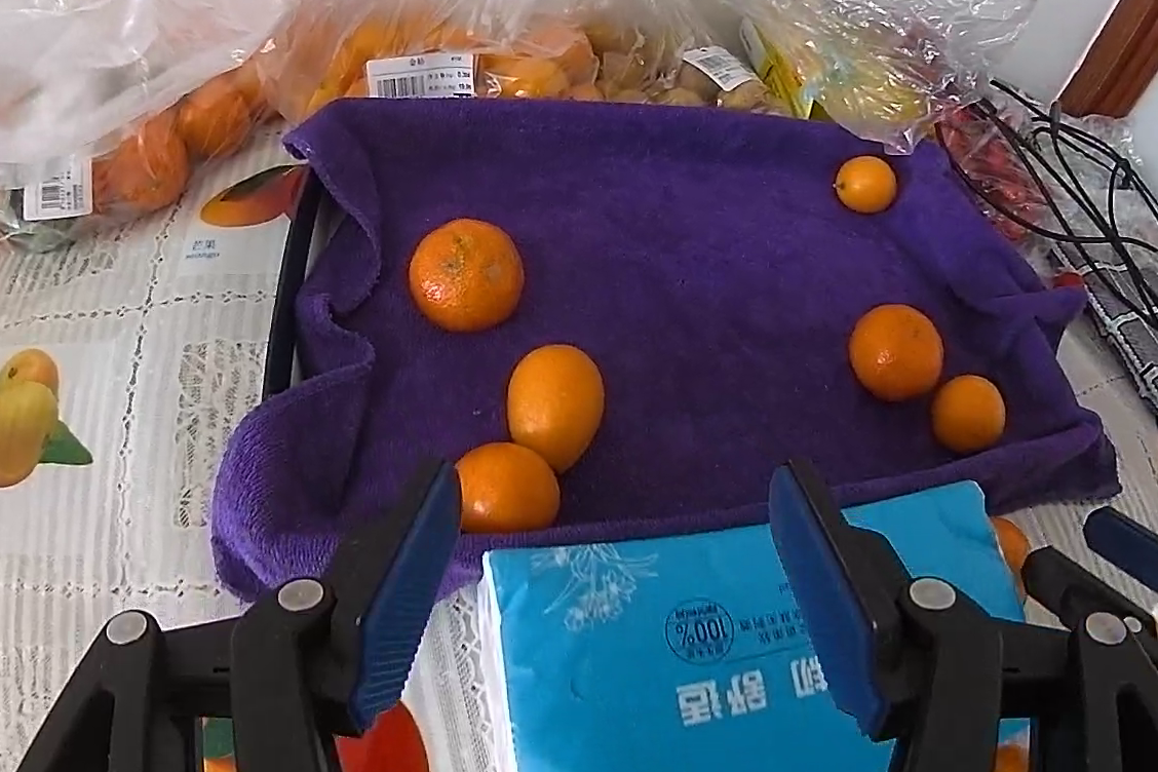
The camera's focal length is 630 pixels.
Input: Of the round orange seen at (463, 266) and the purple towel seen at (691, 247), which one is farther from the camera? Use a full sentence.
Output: Of the purple towel seen at (691, 247) and the round orange seen at (463, 266), the one sitting further away is the purple towel.
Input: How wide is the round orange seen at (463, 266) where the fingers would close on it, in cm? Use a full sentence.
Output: The real width of the round orange seen at (463, 266) is roughly 4.2 cm.
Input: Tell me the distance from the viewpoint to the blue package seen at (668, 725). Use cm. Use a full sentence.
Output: The blue package seen at (668, 725) appears at a camera distance of 11.6 cm.
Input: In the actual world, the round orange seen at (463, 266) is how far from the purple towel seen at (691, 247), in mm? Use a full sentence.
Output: The round orange seen at (463, 266) and the purple towel seen at (691, 247) are 115 mm apart.
